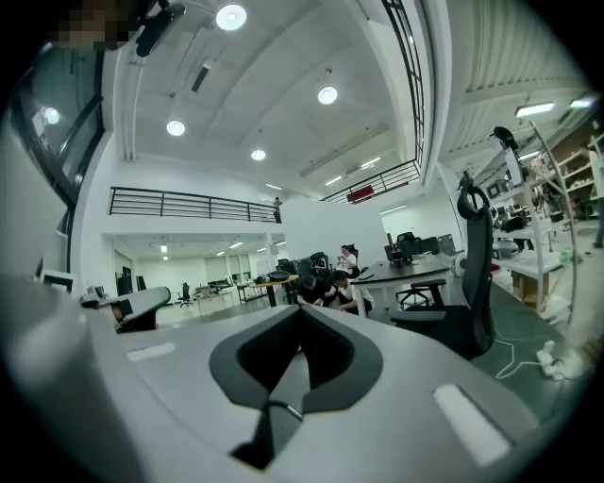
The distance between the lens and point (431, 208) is 4.4 m.
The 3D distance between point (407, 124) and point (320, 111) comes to 3.3 m.
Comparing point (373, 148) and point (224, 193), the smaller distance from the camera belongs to point (224, 193).
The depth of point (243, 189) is 5.8 m.
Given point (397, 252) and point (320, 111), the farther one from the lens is point (320, 111).
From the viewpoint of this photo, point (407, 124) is 3.8 m away.
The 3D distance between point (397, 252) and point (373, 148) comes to 7.6 m.
